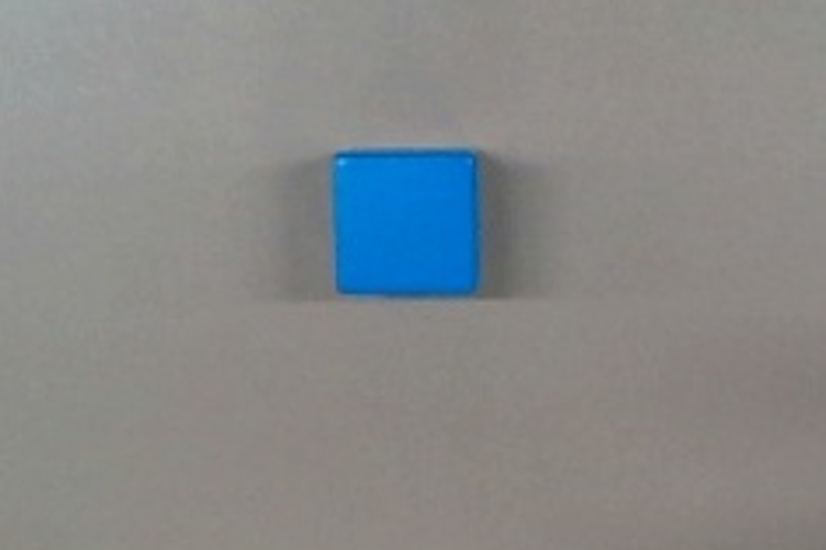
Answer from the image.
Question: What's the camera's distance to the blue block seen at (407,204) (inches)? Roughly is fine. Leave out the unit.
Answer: 19

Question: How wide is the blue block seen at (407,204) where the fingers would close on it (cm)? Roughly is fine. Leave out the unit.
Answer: 5

